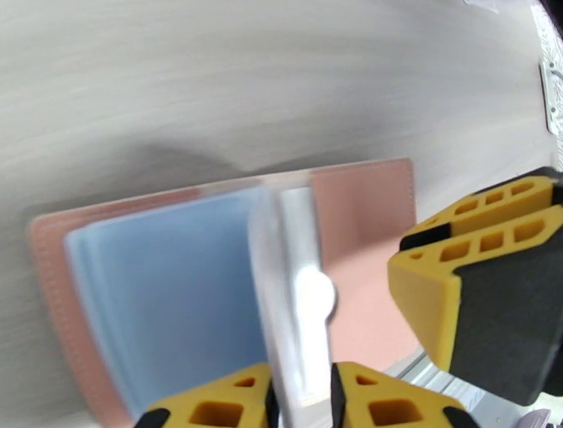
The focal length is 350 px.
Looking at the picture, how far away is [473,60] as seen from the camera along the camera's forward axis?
228 mm

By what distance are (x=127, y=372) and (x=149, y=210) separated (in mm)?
55

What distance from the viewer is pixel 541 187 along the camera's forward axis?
3.64 inches

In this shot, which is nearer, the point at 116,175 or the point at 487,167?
the point at 116,175

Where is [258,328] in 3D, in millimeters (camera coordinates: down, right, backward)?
(41, -9, -122)

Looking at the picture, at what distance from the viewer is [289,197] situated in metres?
0.128

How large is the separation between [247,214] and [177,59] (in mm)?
59

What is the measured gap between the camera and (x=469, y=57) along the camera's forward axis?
0.224m

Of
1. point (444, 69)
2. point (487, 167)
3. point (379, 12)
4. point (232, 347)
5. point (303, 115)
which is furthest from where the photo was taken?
point (487, 167)

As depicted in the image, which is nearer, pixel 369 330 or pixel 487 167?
pixel 369 330

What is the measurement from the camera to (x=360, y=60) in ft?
0.504

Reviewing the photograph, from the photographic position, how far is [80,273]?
90mm

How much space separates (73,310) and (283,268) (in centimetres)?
7.7

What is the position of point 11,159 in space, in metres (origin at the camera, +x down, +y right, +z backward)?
(-0.016, -0.082, -0.078)

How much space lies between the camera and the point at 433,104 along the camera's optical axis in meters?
0.192

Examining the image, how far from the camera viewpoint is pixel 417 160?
183mm

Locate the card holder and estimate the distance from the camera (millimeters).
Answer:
[363, 216], 145 millimeters
